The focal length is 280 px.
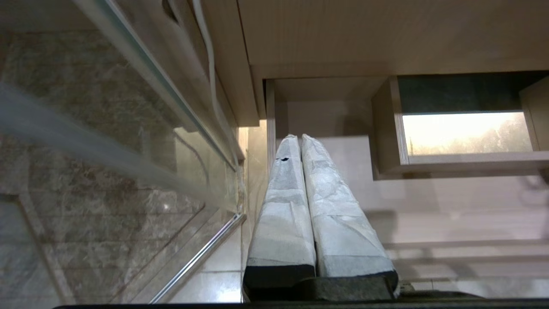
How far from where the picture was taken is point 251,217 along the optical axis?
818 millimetres

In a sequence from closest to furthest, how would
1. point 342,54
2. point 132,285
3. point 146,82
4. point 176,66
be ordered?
point 146,82
point 176,66
point 342,54
point 132,285

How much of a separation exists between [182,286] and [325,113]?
59.8cm

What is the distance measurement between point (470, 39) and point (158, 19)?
0.42 m

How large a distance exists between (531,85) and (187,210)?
2.938 feet

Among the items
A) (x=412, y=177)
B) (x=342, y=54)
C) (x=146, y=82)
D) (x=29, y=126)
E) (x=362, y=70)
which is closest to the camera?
(x=29, y=126)

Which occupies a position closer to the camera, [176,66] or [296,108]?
[176,66]

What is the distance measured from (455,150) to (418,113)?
4.54 inches

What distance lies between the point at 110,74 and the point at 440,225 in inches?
25.04

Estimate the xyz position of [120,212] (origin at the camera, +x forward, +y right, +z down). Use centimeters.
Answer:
(79.4, -43.5, 15.6)

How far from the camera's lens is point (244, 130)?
2.635 feet

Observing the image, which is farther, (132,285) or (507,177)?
(132,285)

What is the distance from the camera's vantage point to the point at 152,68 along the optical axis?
29.1 cm

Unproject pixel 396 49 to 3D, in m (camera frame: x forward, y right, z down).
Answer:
(0.416, 0.184, -0.161)

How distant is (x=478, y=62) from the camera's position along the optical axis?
459 mm

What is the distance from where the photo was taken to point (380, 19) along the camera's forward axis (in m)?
0.35

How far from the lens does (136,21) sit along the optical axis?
0.26m

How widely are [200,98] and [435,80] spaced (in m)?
0.56

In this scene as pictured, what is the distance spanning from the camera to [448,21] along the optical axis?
1.167 feet

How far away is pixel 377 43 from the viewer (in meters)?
0.40

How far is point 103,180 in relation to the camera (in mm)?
789

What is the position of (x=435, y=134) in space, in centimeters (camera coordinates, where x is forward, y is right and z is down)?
(63.6, 37.2, -5.3)

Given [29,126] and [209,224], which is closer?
[29,126]
